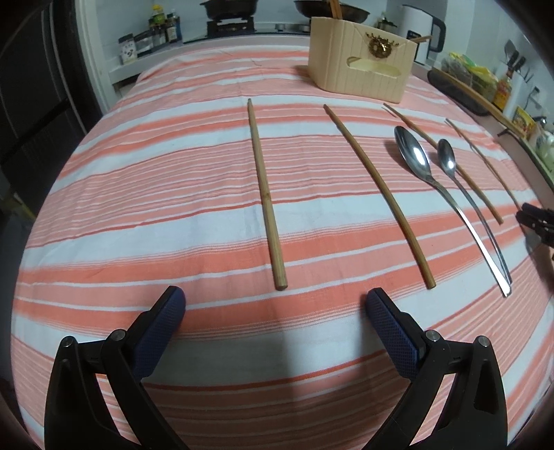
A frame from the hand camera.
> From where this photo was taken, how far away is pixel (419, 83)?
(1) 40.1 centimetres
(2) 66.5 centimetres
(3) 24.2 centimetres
(1)
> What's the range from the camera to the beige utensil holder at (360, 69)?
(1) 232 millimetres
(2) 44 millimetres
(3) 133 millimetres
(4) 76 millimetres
(1)
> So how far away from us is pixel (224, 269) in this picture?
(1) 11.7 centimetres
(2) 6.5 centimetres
(1)
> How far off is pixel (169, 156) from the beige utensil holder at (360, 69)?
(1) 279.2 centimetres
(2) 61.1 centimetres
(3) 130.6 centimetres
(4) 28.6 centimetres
(4)
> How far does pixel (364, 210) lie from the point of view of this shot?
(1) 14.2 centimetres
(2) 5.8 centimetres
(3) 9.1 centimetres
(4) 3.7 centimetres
(1)
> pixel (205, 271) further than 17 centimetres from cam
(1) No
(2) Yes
(1)
